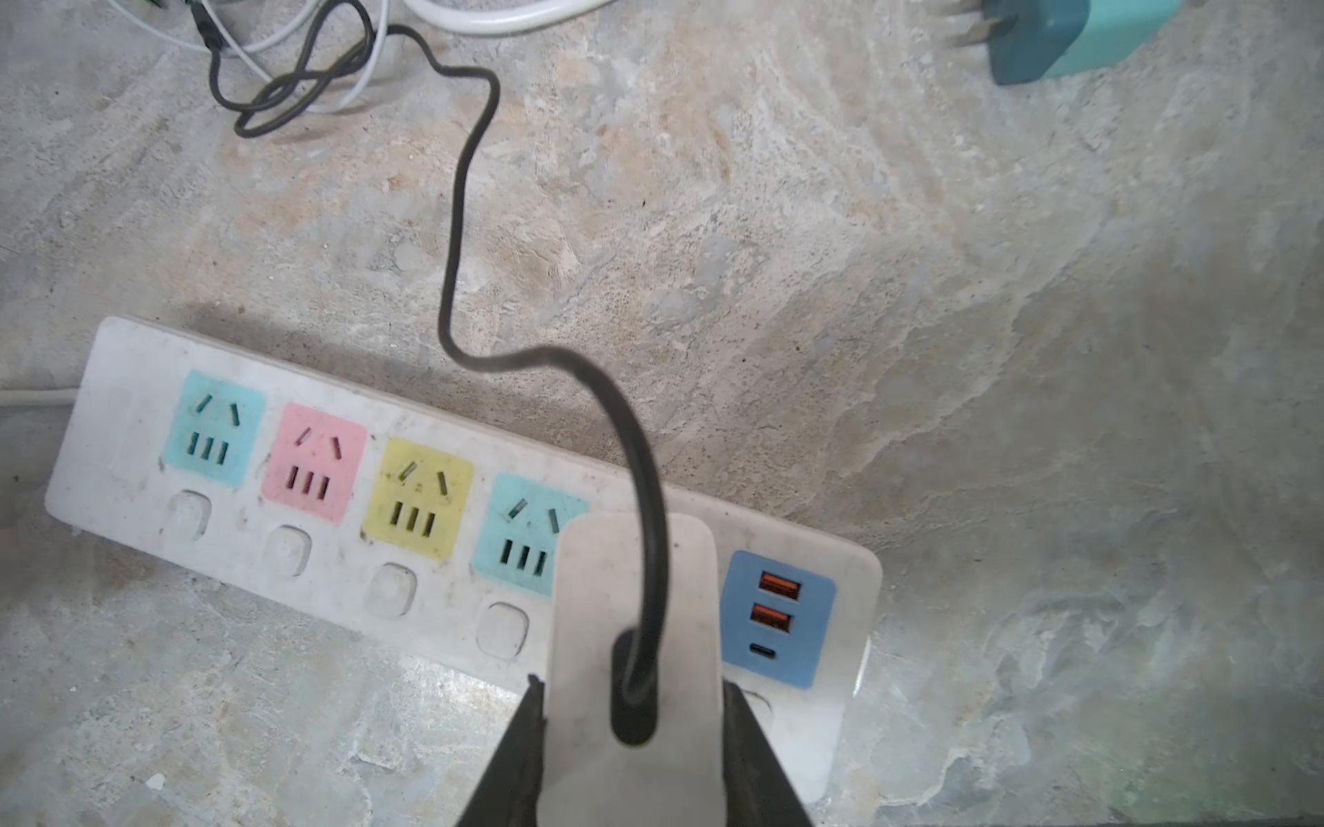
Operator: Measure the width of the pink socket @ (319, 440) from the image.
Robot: 3.4 cm
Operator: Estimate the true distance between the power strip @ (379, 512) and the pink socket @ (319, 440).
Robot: 3.4 cm
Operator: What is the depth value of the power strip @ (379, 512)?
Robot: 16.4 cm
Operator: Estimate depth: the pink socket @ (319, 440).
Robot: 16.8 cm
